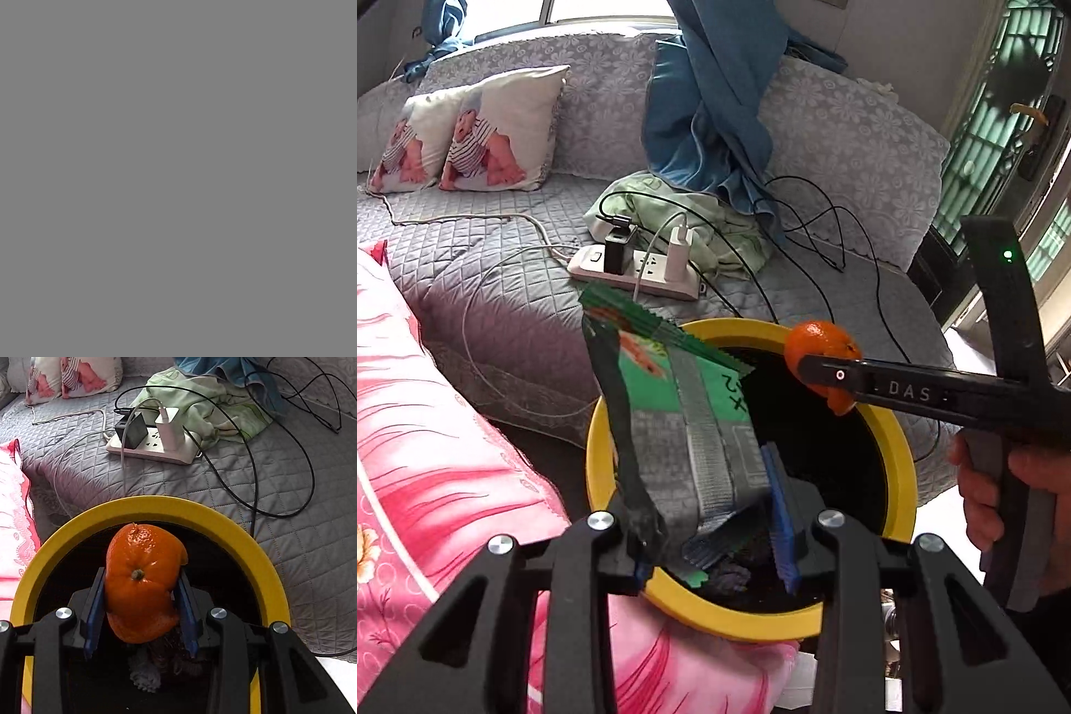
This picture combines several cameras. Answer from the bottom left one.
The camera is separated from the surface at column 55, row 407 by 0.73 m.
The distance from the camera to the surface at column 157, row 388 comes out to 0.39 m.
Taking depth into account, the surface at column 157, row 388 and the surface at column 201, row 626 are 0.48 m apart.
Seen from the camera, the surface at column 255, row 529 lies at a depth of 0.29 m.
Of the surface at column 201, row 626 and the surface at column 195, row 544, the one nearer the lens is the surface at column 201, row 626.
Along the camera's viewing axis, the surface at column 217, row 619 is 0.08 m out.
